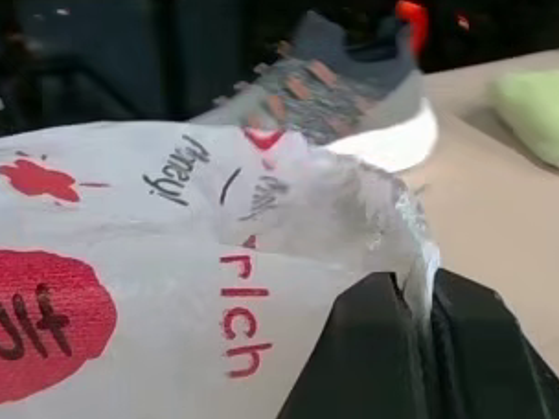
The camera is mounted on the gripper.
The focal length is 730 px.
**which of the surface at (x=456, y=388) and the surface at (x=131, y=278) does the camera see from farther away**
the surface at (x=131, y=278)

**which of the surface at (x=285, y=87) and the surface at (x=4, y=329) does the camera see from farther away**
the surface at (x=285, y=87)

**which of the surface at (x=324, y=269) and the surface at (x=359, y=396) does the camera see from farther away**
the surface at (x=324, y=269)

**I need the actual distance from the surface at (x=188, y=304) to the surface at (x=324, y=269), not the on-screen one.**
around 2.3 cm

**How far is the surface at (x=188, y=304) from where the picture was taken?**
around 12.2 cm

